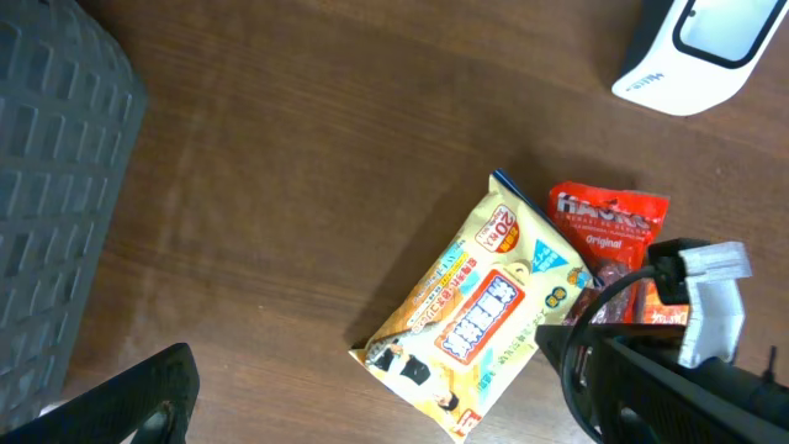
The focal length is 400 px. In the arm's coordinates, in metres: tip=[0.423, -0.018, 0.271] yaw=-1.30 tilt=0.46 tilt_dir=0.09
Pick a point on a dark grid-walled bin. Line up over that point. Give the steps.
Dark grid-walled bin: at (72, 91)
Spot straight below the gripper: (367, 256)
Offset right in the image ≈ -0.180 m
Offset up in the image ≈ 0.109 m
Image right, in the arm's axes = (cos(yaw), sin(yaw)) = (cos(-1.30), sin(-1.30)) = (0.267, -0.964)
Image up, in the arm's axes = (-sin(yaw), cos(yaw)) = (0.964, 0.267)
Move = offset right × image right + offset up × image up = -0.180 × (0.267, -0.964) + 0.109 × (0.964, 0.267) = (0.057, 0.203) m
New position = tip + move = (0.423, -0.018) + (0.057, 0.203) = (0.480, 0.185) m
Length of the move = √(0.057² + 0.203²) = 0.211 m
Lined up to begin with (within 0.02 m)? 0.211 ≥ 0.02, so no
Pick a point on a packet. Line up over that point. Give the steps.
Packet: at (450, 349)
Spot straight below the gripper: (367, 256)
Offset right in the image ≈ 0.071 m
Offset up in the image ≈ -0.077 m
Image right, in the arm's axes = (cos(yaw), sin(yaw)) = (cos(-1.30), sin(-1.30)) = (0.267, -0.964)
Image up, in the arm's axes = (-sin(yaw), cos(yaw)) = (0.964, 0.267)
Move = offset right × image right + offset up × image up = 0.071 × (0.267, -0.964) + (-0.077) × (0.964, 0.267) = (-0.055, -0.089) m
New position = tip + move = (0.423, -0.018) + (-0.055, -0.089) = (0.368, -0.107) m
Length of the move = √((-0.055)² + (-0.089)²) = 0.105 m
Lined up to begin with (within 0.02 m)? 0.105 ≥ 0.02, so no
